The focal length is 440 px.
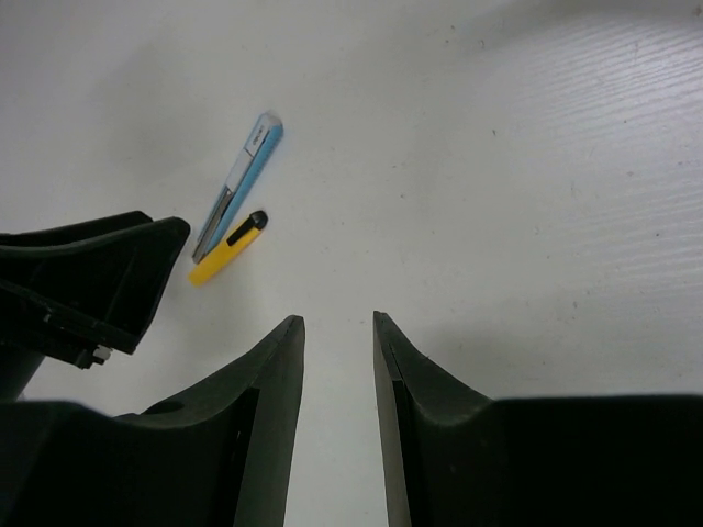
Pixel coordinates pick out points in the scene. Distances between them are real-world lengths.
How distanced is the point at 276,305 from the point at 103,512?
28.3 centimetres

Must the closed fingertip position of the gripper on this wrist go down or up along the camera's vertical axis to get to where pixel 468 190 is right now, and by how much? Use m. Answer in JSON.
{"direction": "up", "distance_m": 0.059}

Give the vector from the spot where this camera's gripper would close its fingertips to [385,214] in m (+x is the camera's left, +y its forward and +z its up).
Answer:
(-0.024, 0.109, 0.050)

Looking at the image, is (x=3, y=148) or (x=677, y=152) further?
(x=3, y=148)

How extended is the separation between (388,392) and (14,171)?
2.110ft

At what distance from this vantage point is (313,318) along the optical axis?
0.301 meters

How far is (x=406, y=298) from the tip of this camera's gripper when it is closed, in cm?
11.5

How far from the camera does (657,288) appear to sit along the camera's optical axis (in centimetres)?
18.8

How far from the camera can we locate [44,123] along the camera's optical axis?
0.478 metres

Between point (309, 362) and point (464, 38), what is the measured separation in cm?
22.3

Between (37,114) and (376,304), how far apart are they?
469 millimetres

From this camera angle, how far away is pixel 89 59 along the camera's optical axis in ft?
1.342

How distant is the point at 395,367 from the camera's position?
0.095 m

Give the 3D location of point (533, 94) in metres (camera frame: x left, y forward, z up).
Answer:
(-0.085, 0.205, 0.082)

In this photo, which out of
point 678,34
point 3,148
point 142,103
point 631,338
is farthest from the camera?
point 3,148

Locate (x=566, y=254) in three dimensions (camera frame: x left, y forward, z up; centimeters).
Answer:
(-10.2, 20.7, 0.6)

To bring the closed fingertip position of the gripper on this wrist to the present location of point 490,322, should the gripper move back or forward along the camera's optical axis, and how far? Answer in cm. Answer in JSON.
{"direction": "forward", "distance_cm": 8.3}

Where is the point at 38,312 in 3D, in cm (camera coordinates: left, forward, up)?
(15.3, 20.9, -2.2)

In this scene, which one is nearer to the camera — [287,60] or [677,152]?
[677,152]

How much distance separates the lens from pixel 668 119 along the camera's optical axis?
178 millimetres

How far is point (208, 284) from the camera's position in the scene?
359 mm

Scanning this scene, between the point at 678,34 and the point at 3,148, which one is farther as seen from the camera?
the point at 3,148

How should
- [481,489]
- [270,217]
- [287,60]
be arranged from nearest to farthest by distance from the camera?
[481,489] < [287,60] < [270,217]

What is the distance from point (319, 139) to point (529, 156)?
130 millimetres

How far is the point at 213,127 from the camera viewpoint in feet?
1.078

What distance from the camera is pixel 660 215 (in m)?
0.184

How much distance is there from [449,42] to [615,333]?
0.542ft
